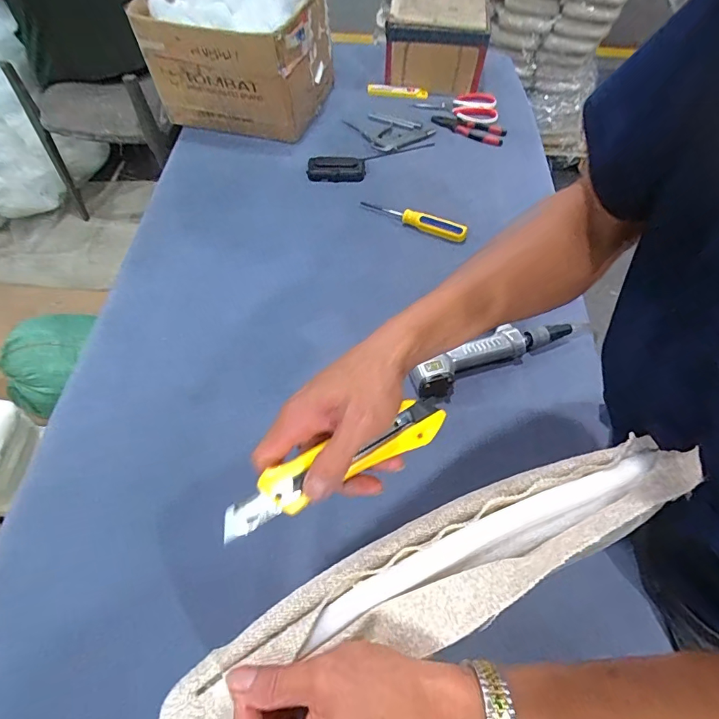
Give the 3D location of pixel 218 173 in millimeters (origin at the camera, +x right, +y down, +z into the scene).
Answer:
(-271, -359, 849)

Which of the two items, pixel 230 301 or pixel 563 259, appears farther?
pixel 230 301

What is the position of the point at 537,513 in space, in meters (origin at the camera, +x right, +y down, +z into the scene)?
(0.135, 0.117, 0.322)

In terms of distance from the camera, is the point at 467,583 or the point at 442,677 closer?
the point at 442,677

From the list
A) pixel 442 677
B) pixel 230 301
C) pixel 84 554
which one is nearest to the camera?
pixel 442 677

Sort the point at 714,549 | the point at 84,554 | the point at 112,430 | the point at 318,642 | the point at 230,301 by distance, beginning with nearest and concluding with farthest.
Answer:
the point at 318,642 < the point at 714,549 < the point at 84,554 < the point at 112,430 < the point at 230,301

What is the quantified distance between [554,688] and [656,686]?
0.056 meters

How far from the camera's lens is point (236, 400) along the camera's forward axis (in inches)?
24.19

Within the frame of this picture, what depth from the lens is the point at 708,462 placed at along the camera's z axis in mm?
292

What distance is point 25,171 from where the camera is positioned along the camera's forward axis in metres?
1.740

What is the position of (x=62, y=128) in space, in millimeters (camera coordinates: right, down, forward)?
(-1060, -824, 1578)

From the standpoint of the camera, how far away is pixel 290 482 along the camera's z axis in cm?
29.1

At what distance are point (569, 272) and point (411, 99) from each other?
2.596 ft

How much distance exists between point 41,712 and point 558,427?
66.9 centimetres

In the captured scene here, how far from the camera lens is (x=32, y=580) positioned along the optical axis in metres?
0.479

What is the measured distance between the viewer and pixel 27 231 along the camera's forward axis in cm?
177.9

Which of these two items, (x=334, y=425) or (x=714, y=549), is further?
(x=714, y=549)

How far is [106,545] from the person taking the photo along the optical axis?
510 mm

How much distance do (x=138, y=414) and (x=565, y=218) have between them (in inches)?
21.09

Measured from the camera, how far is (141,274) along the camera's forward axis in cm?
71.1

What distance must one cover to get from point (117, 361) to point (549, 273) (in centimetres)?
55.3

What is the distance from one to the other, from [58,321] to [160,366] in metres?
0.655

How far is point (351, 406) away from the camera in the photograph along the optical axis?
276 millimetres
